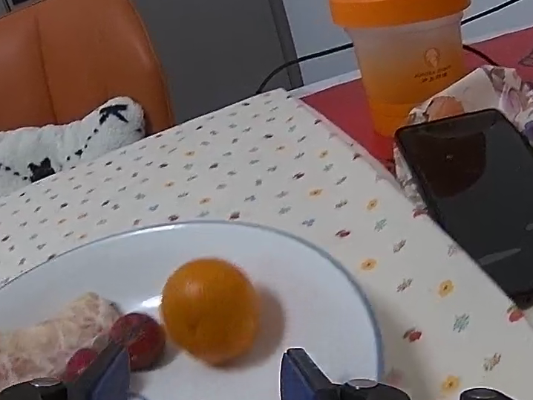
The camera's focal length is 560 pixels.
### If a hand at the photo's centre retreats from the phone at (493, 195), does it go left or right? Format: JSON
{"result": "left"}

### Sorting objects by depth in ascending order, with depth measured from the camera, which comes first, the orange-lidded cup or the orange at (208, 299)? Format: JSON
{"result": "the orange"}

### Suppose a leash fixed at the camera lets a toy go as far as the orange at (208, 299) at most. Could the toy get to the orange-lidded cup? Format: JSON
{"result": "no"}

### If the camera turned toward the phone and badly overshot, from which edge of the view would the phone leave, right or left? Format: JSON
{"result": "left"}

### If you crop this photo from the top edge downward, is the orange-lidded cup the last of the two to be cut away, compared with the phone? Format: JSON
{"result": "no"}

### In this frame rotated by 180 degrees, is the orange at (208, 299) to the right or left of the orange-lidded cup? Format: JSON
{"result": "right"}

